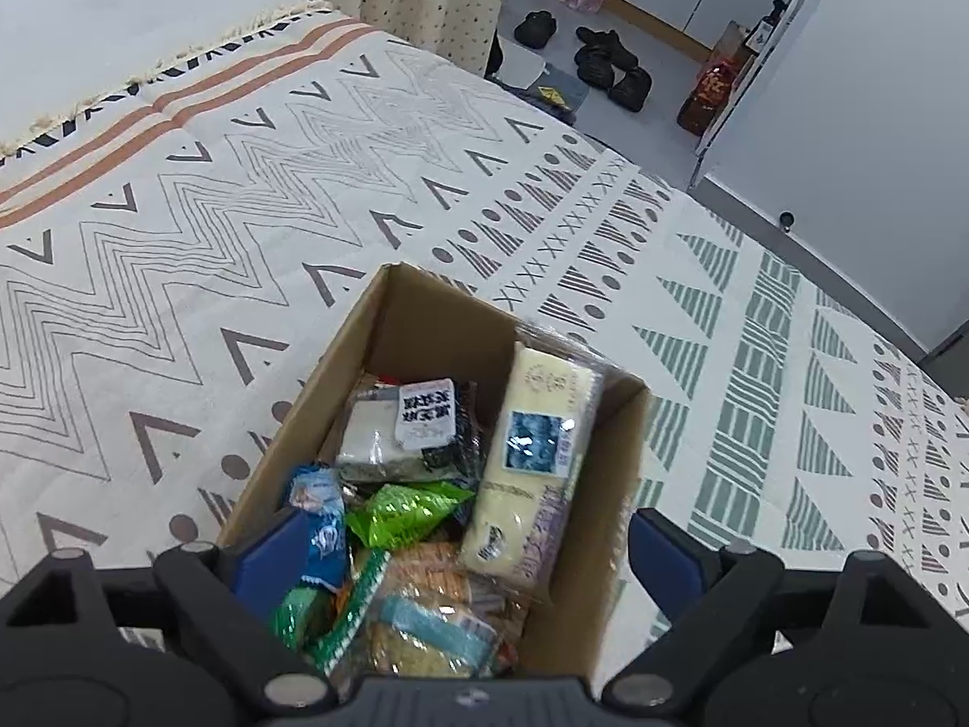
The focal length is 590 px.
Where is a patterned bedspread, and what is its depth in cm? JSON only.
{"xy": [101, 258], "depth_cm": 36.2}
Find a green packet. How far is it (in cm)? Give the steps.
Pixel: (408, 509)
Opposite edges: (354, 537), (459, 485)
Size in pixels = √((459 - 354)² + (537 - 485)²) = 117 px
Actual size ≈ 5.8 cm
Depth = focal length · actual size / size in pixels = 590 · 5.8 / 117 = 29.2 cm
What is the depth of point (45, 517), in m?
0.257
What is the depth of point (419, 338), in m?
0.328
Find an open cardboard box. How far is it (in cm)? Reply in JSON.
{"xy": [622, 472], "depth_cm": 28.0}
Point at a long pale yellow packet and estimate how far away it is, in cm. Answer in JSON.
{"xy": [527, 456], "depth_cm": 27.9}
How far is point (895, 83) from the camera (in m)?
1.046
